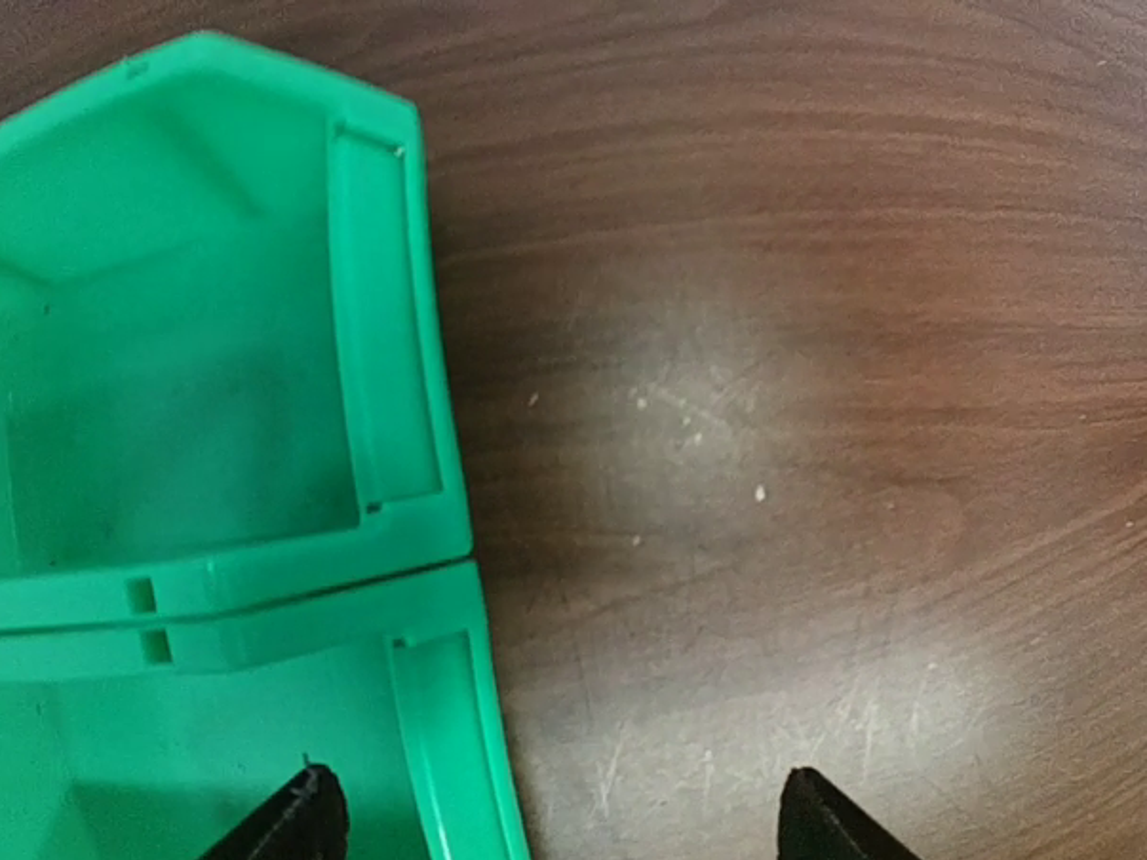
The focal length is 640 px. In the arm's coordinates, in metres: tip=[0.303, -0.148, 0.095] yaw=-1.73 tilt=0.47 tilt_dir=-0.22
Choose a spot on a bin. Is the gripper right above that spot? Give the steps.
Bin: at (217, 381)
Spot straight below the gripper: (551, 671)
Offset right in the picture ≈ -0.103 m
Offset up in the picture ≈ 0.085 m
Picture right, in the arm's axes = (cos(yaw), sin(yaw)) = (cos(-1.73), sin(-1.73)) = (-0.159, -0.987)
Picture up, in the arm's axes = (-sin(yaw), cos(yaw)) = (0.987, -0.159)
Move = offset right × picture right + offset up × picture up = -0.103 × (-0.159, -0.987) + 0.085 × (0.987, -0.159) = (0.100, 0.088) m
Target = tip + move = (0.303, -0.148) + (0.100, 0.088) = (0.403, -0.060) m
Length of the move = √(0.100² + 0.088²) = 0.133 m
Lined up (within 0.02 m)? 0.133 ≥ 0.02, so no
